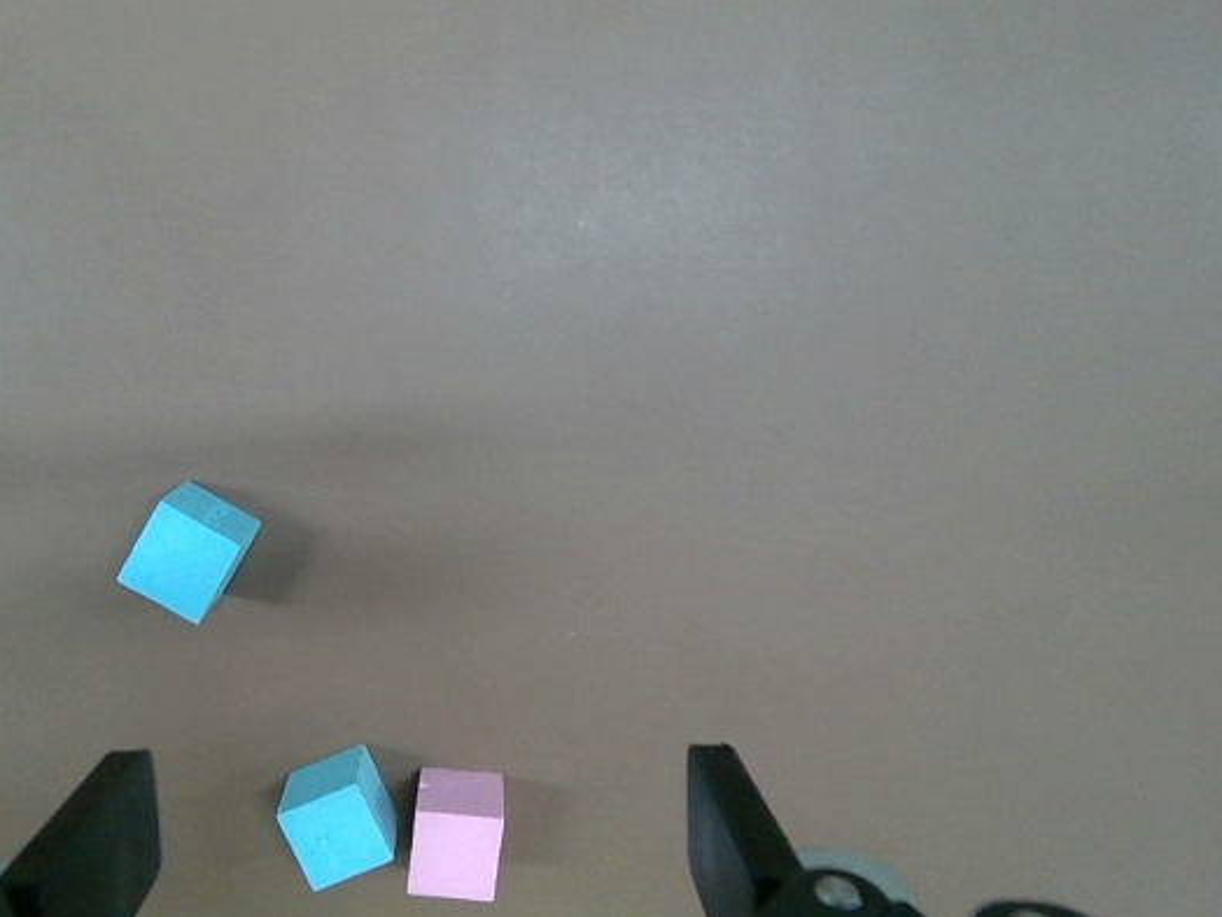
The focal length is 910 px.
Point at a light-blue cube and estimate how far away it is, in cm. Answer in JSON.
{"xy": [190, 549], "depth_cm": 56.5}
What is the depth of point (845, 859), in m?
0.666
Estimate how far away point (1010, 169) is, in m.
0.592
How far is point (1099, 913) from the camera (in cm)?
67.3
